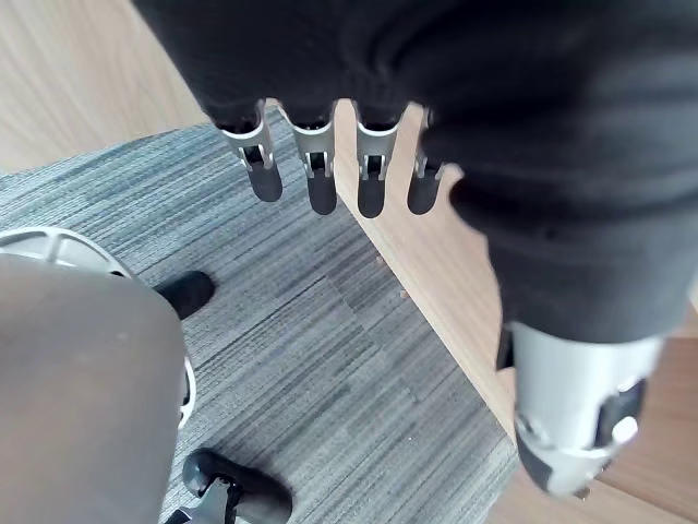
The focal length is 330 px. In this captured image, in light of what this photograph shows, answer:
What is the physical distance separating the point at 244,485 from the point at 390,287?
1.353ft

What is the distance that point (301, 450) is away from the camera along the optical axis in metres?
0.57

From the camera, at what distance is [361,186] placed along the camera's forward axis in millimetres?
160

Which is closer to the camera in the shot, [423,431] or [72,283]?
[72,283]

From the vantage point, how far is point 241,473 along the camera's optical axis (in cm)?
52.7

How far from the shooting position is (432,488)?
0.63 meters

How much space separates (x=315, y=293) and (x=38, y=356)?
0.50 m

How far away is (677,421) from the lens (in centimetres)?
49.5

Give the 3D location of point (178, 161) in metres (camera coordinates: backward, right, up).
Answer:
(-0.570, -0.309, 0.191)

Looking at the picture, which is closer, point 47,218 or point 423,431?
point 47,218

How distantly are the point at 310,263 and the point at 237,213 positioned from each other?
0.513 ft

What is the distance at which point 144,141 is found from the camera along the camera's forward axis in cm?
55.7

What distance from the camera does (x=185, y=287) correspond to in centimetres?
53.4

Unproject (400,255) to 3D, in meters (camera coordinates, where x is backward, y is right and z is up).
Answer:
(-0.607, 0.079, 0.029)

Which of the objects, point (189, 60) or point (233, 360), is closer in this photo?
point (189, 60)

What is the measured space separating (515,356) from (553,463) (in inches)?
0.89

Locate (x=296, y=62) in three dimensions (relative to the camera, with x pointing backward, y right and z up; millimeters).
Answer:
(-57, -11, 36)

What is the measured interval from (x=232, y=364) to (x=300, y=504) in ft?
0.87

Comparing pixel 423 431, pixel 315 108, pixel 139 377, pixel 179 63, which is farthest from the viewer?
pixel 423 431

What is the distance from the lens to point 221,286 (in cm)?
56.4

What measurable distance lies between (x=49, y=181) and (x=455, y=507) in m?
0.90

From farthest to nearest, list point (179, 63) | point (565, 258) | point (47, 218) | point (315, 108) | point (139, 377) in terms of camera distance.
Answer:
point (47, 218) > point (139, 377) > point (315, 108) > point (179, 63) > point (565, 258)

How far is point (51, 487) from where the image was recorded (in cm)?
9.8
